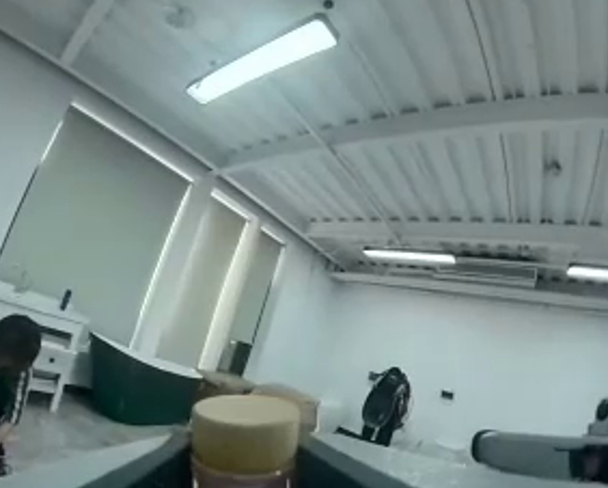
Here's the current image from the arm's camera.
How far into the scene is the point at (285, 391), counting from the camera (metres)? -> 3.15 m
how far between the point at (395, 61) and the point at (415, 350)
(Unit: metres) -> 3.92 m
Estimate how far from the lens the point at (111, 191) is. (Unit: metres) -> 2.84 m
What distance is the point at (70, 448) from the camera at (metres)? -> 1.52 m
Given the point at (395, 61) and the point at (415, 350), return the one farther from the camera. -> the point at (415, 350)
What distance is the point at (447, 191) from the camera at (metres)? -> 3.19 m
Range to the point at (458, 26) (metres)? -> 1.63 m
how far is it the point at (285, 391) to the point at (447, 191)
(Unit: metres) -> 2.58 m
